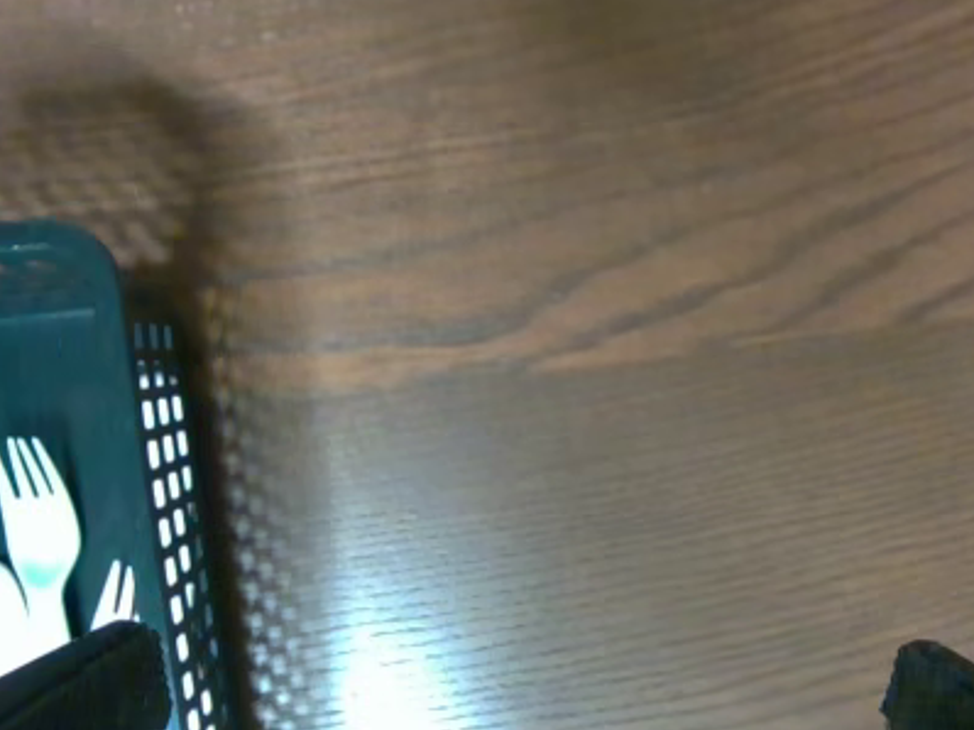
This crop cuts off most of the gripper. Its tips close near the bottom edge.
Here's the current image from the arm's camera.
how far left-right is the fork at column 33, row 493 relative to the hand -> That's 0.177 meters left.
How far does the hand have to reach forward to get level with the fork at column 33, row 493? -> 0.172 meters along the approach axis.
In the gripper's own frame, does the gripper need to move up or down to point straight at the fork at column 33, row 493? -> The gripper should go down.
